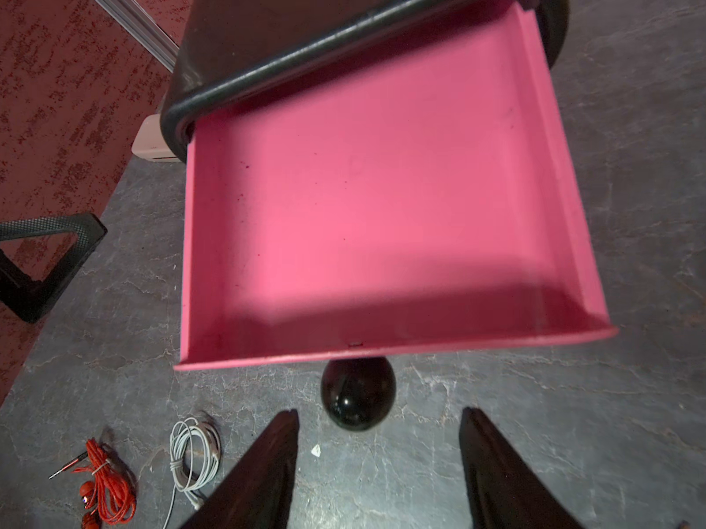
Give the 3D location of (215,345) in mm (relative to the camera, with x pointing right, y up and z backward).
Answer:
(-69, -38, -159)

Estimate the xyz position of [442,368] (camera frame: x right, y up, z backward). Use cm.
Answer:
(7.1, -7.6, -23.2)

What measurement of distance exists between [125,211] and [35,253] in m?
0.168

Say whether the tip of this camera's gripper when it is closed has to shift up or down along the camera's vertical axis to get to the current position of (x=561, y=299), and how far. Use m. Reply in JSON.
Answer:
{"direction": "up", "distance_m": 0.037}

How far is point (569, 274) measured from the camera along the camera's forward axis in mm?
92

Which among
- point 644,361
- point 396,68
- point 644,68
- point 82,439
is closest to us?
point 396,68

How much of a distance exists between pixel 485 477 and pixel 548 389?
6.41 inches

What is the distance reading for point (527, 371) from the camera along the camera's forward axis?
0.677 ft

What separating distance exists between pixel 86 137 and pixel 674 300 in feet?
2.649

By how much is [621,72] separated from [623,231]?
5.51 inches

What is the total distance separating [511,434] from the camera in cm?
20.0

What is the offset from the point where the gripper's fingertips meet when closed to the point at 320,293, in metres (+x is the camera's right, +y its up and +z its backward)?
(-0.024, 0.035, -0.058)

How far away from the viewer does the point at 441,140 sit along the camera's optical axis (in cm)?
13.8

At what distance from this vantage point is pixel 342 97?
164mm

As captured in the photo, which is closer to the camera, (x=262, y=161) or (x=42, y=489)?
(x=262, y=161)

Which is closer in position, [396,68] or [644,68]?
[396,68]

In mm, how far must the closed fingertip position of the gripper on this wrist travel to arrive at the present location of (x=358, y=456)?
172

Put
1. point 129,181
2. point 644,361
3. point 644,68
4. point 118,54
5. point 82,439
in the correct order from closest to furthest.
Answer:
1. point 644,361
2. point 644,68
3. point 82,439
4. point 129,181
5. point 118,54

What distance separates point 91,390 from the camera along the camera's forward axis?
0.401m

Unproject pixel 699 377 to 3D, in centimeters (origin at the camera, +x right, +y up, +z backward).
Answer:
(21.1, -6.4, -16.7)

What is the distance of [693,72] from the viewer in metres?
0.214

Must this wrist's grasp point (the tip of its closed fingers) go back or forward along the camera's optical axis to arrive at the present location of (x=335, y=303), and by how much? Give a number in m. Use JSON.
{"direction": "forward", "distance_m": 0.054}

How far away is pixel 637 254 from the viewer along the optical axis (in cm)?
19.7

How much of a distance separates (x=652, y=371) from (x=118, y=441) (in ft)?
1.640

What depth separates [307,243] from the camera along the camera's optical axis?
0.530 feet

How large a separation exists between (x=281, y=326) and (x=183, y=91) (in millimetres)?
116

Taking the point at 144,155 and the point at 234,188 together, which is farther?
the point at 144,155
